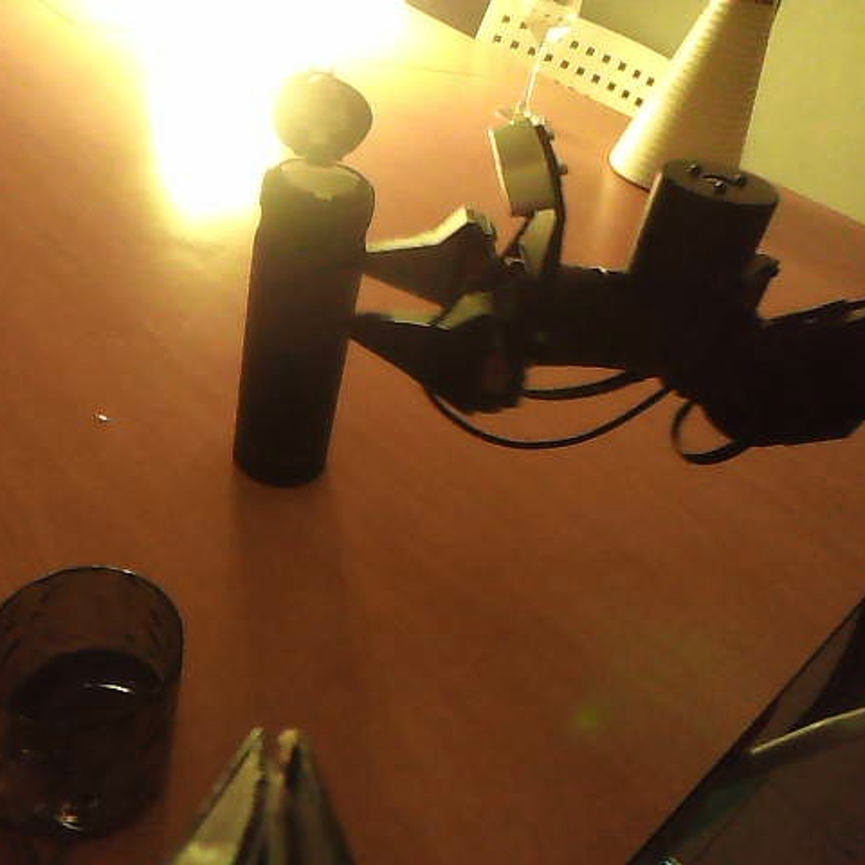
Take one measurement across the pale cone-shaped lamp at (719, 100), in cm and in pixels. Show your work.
True span ≈ 11.6 cm
Edge pixels: (669, 68), (748, 119)
Span in pixels = √((748 − 669)² + (119 − 68)²) = 94 px
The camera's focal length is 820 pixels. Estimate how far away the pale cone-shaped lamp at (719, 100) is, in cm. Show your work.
Distance = focal length × true span / span in pixels = 820 × 11.6 / 94 = 101.2 cm
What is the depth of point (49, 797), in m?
0.332
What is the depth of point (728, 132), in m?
1.028
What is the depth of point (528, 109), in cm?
126.3
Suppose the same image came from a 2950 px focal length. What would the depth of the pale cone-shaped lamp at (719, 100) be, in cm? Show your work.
Distance = focal length × true span / span in pixels = 2950 × 11.6 / 94 = 364.0 cm
